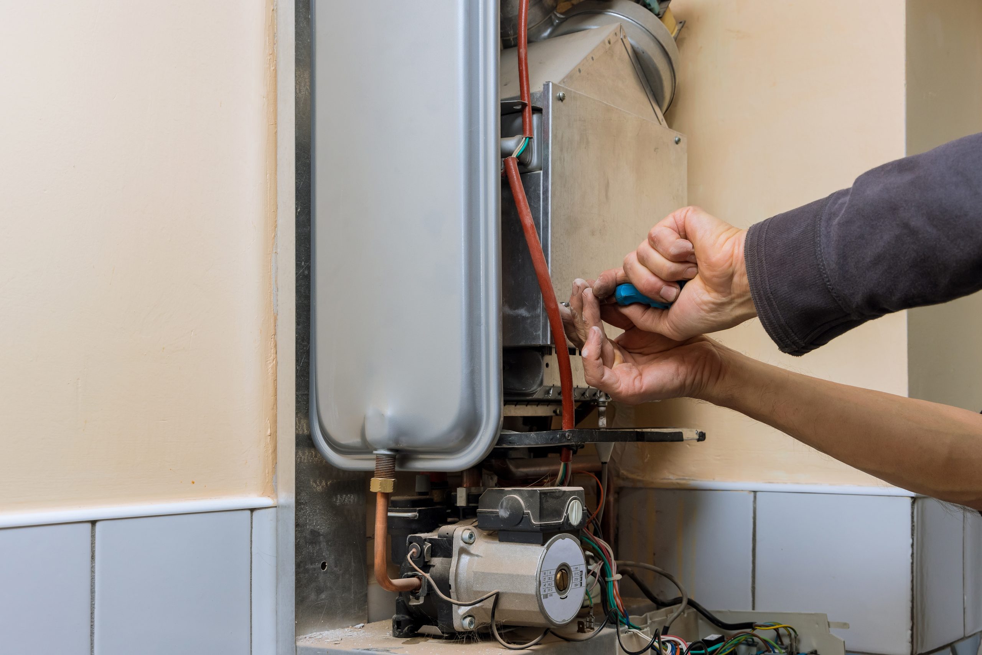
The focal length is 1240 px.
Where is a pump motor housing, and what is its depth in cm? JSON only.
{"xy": [498, 570], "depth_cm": 105.8}
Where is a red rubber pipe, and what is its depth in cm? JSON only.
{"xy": [544, 289], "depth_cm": 111.1}
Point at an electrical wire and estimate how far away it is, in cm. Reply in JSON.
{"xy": [437, 588], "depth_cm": 107.8}
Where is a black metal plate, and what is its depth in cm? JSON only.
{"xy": [599, 437], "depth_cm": 112.9}
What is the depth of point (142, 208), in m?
1.052
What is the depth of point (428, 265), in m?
1.095
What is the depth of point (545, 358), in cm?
115.1
